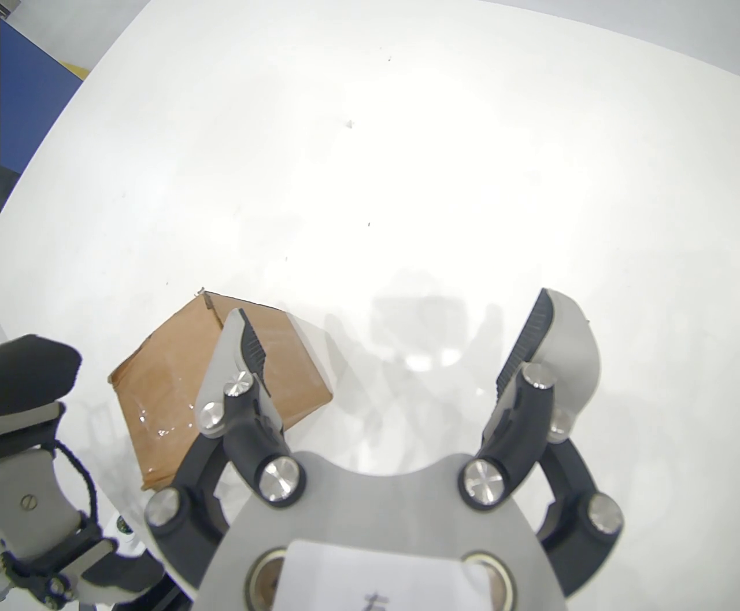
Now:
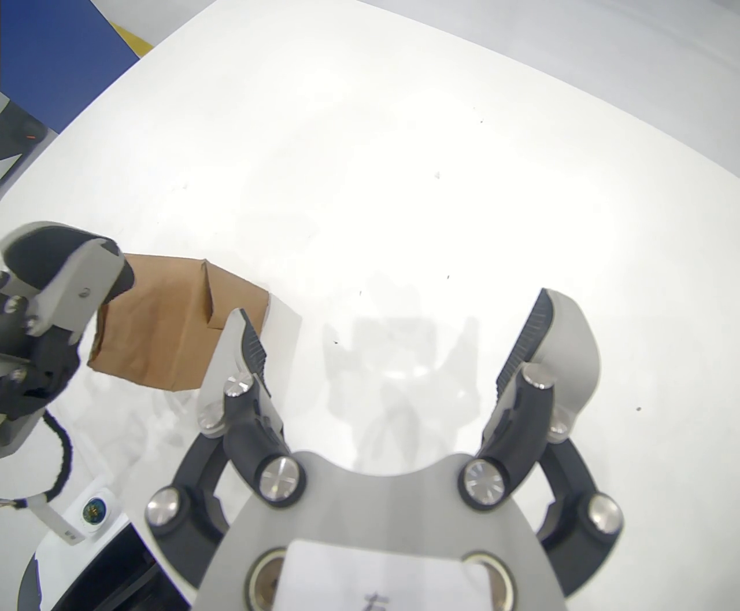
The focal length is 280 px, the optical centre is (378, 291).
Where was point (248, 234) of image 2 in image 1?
[181, 225]
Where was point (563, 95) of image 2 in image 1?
[471, 12]
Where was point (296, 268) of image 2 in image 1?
[226, 247]
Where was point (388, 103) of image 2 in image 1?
[296, 66]
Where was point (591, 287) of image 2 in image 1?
[516, 202]
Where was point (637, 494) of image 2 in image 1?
[594, 414]
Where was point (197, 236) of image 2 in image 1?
[138, 239]
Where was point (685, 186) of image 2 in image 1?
[615, 72]
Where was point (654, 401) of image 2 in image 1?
[601, 310]
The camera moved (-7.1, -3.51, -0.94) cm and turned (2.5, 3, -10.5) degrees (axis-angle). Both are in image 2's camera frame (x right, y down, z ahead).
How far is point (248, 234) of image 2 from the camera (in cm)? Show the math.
In image 1: (181, 225)
Lens distortion: too large to triangulate
Depth by eye ~ 27.7 cm
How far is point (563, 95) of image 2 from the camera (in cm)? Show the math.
In image 1: (471, 12)
Lens distortion: too large to triangulate
Depth by eye ~ 28.3 cm
